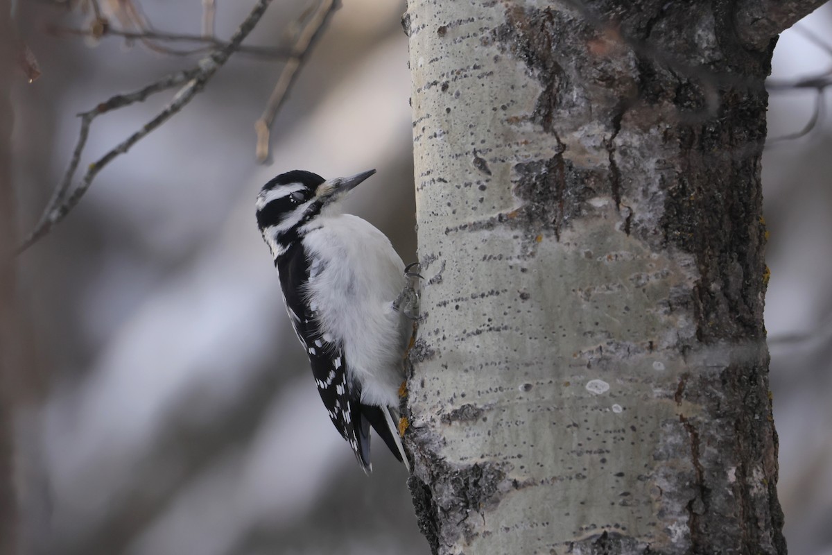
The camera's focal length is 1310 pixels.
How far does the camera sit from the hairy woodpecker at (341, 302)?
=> Looks like 80.1 cm.
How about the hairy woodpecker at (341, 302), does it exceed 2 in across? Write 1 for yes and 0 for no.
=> 1
